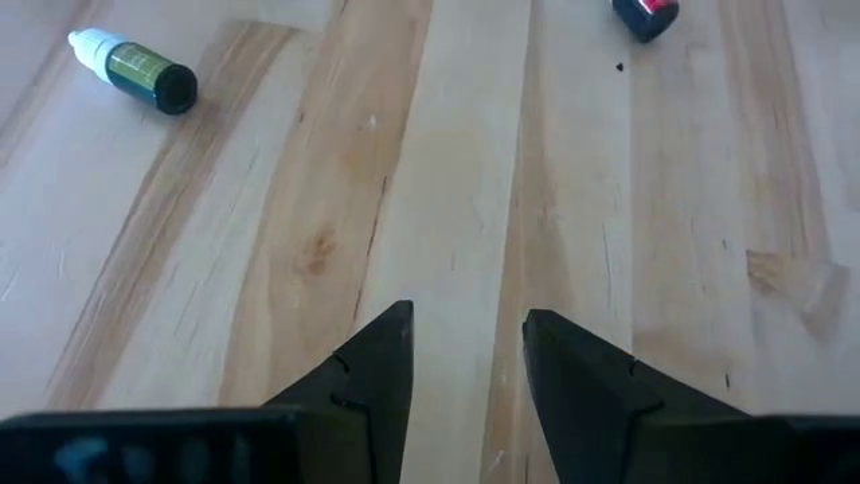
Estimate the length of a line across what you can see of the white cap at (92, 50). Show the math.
Physical span ≈ 1.5 cm
Edges: (86, 65), (101, 30)
Span in the image = sqrt((101 - 86)^2 + (65 - 30)^2) = 38 px
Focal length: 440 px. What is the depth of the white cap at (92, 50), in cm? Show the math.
Distance from the camera = focal length * physical span / span in the image = 440 * 1.5 / 38 = 17.4 cm
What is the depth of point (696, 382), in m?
0.157
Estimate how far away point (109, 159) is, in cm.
16.4
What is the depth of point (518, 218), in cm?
17.4
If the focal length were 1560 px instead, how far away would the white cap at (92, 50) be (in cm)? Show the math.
Distance from the camera = focal length * physical span / span in the image = 1560 * 1.5 / 38 = 61.6 cm
